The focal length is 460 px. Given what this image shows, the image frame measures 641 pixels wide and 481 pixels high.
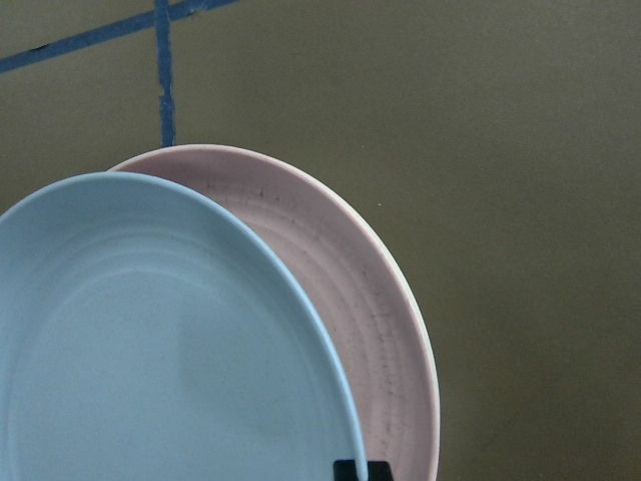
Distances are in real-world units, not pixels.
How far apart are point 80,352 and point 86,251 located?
0.047m

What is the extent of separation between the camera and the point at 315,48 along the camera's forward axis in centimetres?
23.6

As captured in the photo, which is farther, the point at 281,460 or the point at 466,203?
the point at 466,203

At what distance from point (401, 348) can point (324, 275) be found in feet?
0.156

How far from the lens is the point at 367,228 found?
0.206 m

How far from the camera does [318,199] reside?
0.211 m

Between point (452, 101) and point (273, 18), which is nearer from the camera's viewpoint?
point (452, 101)

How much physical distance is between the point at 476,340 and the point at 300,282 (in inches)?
3.27

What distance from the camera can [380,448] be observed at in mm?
205

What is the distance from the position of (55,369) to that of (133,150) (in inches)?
4.97

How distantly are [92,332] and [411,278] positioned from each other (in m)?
0.147

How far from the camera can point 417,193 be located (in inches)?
8.50

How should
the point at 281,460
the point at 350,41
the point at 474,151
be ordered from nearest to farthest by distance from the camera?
the point at 281,460 < the point at 474,151 < the point at 350,41

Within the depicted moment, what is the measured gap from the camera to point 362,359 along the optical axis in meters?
0.210

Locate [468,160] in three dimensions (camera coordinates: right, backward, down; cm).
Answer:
(6.6, -20.9, -3.5)

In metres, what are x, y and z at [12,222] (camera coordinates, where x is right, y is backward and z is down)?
(-0.133, -0.199, -0.007)

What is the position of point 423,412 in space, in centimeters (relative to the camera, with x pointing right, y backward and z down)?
(4.3, -19.5, 7.3)

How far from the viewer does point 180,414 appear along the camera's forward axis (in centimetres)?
19.3

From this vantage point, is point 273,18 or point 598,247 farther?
point 273,18

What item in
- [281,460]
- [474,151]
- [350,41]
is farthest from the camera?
[350,41]

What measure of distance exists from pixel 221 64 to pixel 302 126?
62mm

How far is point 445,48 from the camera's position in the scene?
8.45 inches

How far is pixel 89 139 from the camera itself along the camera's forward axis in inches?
11.11
